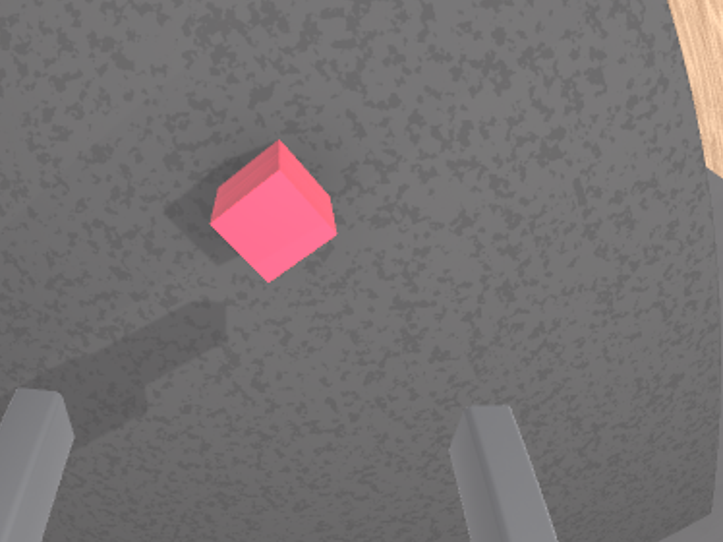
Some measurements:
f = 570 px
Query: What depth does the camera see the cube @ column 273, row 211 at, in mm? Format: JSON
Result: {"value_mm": 197}
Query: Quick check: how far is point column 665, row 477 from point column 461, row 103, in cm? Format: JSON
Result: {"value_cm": 35.1}
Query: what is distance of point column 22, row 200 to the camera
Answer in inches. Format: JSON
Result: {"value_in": 8.4}
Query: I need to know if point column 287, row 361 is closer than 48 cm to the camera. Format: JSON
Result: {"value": true}
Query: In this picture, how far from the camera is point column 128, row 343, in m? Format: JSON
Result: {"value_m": 0.260}
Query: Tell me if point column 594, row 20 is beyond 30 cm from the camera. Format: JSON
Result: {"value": false}
